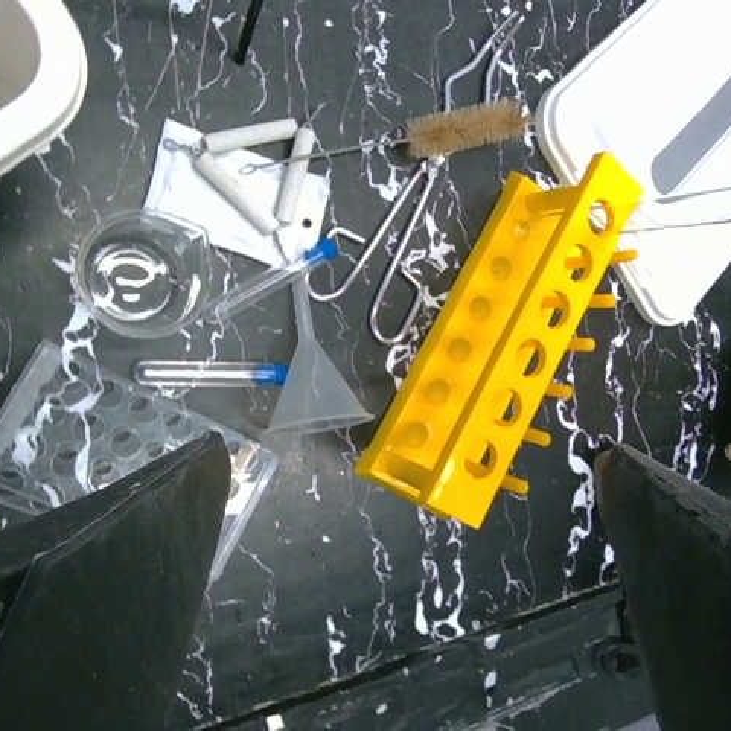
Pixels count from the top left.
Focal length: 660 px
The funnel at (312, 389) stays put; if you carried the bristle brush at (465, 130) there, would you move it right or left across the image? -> left
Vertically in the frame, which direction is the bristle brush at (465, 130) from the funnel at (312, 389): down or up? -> up
